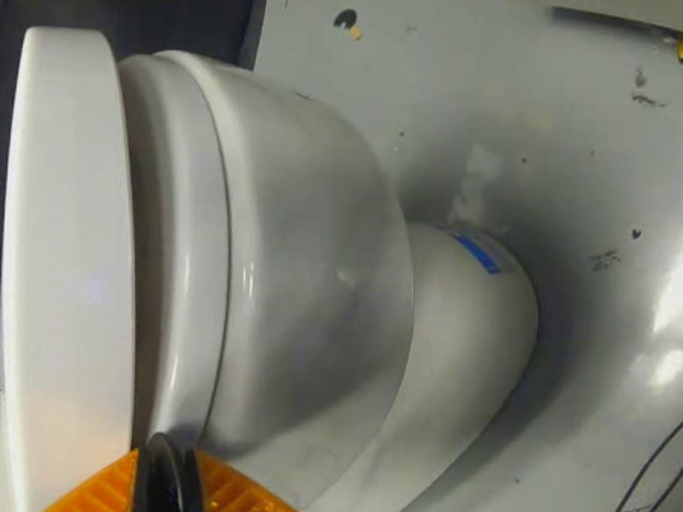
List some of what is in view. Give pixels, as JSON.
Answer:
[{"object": "bowl", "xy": [293, 262]}, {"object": "seat", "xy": [164, 202]}, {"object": "grey glossy floor", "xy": [603, 187]}]

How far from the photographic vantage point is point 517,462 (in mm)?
457

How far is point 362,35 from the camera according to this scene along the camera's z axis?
69.1 centimetres

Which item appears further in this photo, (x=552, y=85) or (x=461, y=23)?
(x=461, y=23)

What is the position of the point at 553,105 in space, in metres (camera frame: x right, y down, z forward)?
(0.237, -0.173, 0.471)

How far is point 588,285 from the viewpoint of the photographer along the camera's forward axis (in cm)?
44.0

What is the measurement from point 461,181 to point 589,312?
0.744 feet

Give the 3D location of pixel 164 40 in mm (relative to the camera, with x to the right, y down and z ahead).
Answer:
(-317, -491, 843)

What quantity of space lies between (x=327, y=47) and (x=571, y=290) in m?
0.571

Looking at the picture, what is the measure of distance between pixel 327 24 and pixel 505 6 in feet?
1.153

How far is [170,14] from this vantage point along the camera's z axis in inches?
32.60

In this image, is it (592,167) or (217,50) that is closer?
(592,167)

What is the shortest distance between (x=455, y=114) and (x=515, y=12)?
16.7cm

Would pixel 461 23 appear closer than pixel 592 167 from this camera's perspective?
No

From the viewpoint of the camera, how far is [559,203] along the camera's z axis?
0.469m

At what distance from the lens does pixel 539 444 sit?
0.445 metres

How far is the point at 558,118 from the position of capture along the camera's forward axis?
0.468 metres

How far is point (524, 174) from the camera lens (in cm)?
50.1
